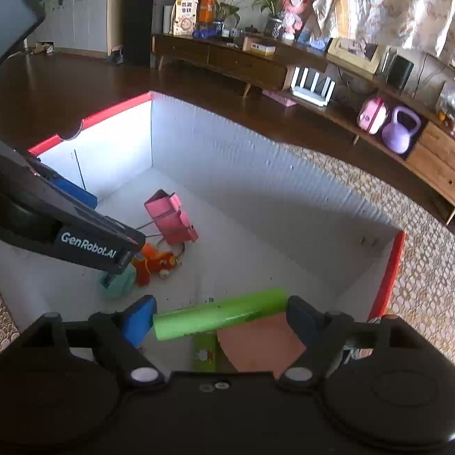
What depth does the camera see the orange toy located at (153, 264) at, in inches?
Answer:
9.0 in
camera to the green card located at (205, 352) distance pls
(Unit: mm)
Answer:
183 mm
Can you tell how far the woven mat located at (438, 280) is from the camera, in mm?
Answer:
279 mm
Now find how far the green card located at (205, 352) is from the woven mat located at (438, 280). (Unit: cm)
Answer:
34.1 cm
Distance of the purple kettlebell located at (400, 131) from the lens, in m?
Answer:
1.091 m
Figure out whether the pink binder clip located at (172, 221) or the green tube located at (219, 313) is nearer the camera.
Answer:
the green tube
